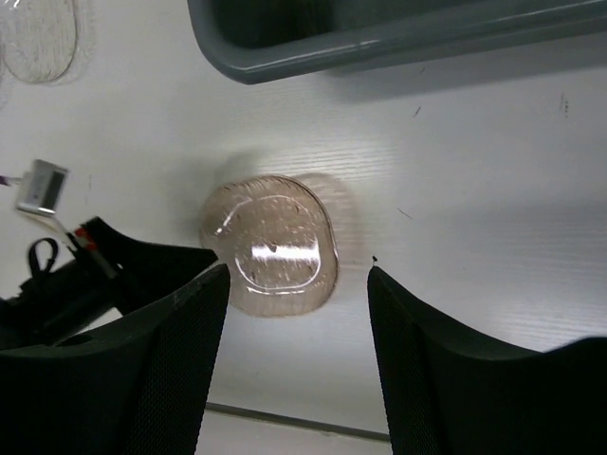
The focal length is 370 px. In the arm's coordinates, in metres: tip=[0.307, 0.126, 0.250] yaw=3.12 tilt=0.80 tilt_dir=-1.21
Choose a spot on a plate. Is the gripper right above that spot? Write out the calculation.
Plate: at (275, 245)
Where the gripper would land: (394, 211)
Offset right in the image ≈ -0.105 m
Offset up in the image ≈ -0.031 m
Image right, in the arm's axes = (cos(yaw), sin(yaw)) = (cos(3.12), sin(3.12)) = (-1.000, 0.022)
Image up, in the arm's axes = (-sin(yaw), cos(yaw)) = (-0.022, -1.000)
Move = offset right * image right + offset up * image up = -0.105 * (-1.000, 0.022) + (-0.031) * (-0.022, -1.000) = (0.106, 0.029) m
Goal = tip + move = (0.307, 0.126) + (0.106, 0.029) = (0.413, 0.155) m
Length of the move = sqrt(0.106^2 + 0.029^2) = 0.110 m
Lined up (within 0.02 m)? 0.110 >= 0.02, so no
